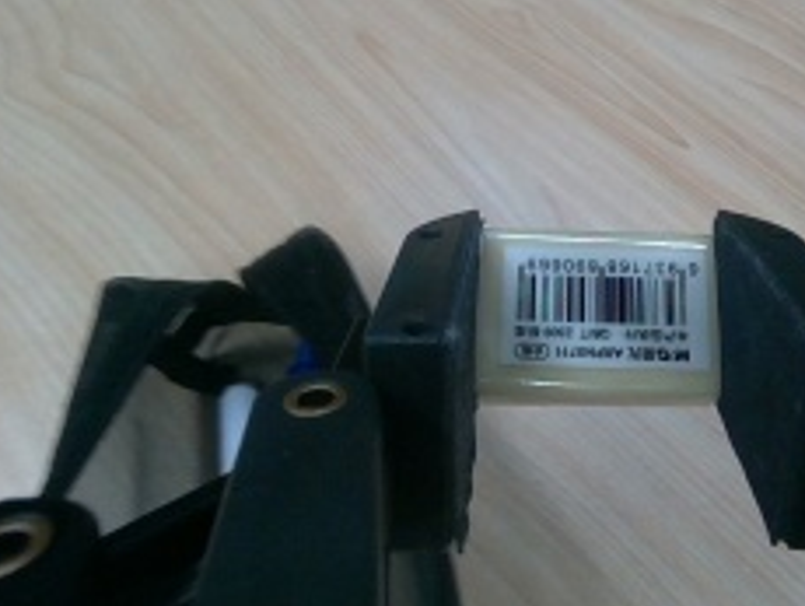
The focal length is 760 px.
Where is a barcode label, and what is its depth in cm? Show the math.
Position in the image: (607, 299)
Edge pixels: (506, 302), (709, 308)
Apparent size = √((709 − 506)² + (308 − 302)²) = 203 px
Real size ≈ 2.8 cm
Depth = focal length × real size / apparent size = 760 × 2.8 / 203 = 10.5 cm
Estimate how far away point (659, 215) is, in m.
0.292
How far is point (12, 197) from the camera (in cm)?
29.2
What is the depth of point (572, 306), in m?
0.104
